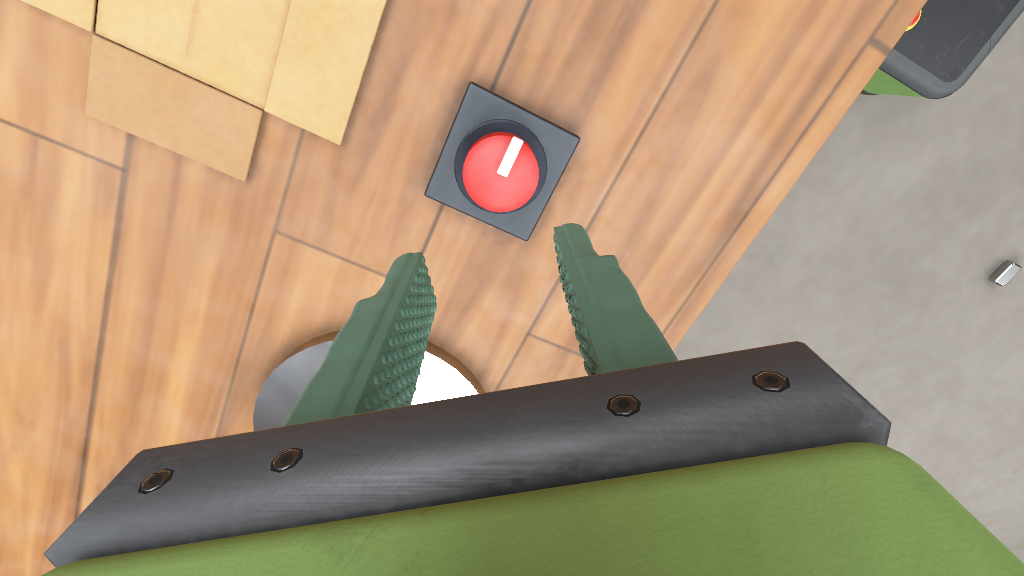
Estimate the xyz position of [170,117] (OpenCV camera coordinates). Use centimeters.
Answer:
(-25.9, -12.9, 35.9)

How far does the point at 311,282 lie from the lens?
0.43m

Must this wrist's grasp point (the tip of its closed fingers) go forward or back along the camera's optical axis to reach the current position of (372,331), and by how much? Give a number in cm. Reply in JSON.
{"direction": "back", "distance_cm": 5.9}

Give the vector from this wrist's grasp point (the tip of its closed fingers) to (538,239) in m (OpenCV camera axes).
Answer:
(0.030, -0.034, 0.228)

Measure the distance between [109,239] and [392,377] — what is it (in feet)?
1.39

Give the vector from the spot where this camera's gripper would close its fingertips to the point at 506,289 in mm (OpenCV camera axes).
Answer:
(2, 10, 247)

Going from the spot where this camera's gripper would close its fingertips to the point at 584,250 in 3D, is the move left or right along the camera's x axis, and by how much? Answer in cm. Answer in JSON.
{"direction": "right", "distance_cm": 3.0}

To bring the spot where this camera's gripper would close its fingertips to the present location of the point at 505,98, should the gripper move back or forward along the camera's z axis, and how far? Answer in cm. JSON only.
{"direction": "forward", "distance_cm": 17.4}

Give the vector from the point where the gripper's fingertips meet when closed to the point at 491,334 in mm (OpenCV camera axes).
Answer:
(-12, 53, 267)

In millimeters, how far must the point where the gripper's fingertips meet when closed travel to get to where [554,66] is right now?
235

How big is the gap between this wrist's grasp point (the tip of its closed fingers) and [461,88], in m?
0.23

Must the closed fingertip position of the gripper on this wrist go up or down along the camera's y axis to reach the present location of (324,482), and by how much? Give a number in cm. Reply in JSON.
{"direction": "down", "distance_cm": 3.5}

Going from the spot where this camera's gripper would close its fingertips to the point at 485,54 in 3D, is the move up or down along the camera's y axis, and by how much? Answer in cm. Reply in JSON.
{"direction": "up", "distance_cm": 16.5}

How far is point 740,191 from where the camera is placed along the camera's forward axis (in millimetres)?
399

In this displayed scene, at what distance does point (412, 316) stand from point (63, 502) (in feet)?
2.13

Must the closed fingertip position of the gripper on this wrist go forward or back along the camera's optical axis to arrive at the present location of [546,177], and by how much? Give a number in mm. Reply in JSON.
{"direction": "forward", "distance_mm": 192}

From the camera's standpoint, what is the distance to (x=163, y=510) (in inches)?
2.60

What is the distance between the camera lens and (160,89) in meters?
0.35

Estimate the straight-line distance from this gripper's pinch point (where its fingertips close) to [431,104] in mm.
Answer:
230

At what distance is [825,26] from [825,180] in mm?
1059
